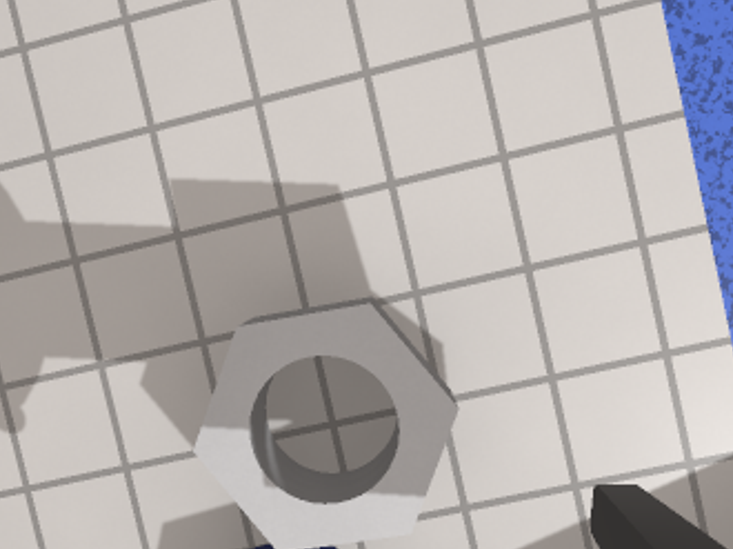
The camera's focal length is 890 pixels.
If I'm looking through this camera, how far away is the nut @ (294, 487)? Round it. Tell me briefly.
In this image, the depth of the nut @ (294, 487) is roughly 6 inches.
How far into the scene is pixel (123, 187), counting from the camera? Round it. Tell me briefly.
From the lens, pixel (123, 187) is about 7 inches away.
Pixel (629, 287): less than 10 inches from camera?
yes
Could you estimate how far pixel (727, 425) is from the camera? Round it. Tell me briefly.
Pixel (727, 425) sits 6 inches from the camera.
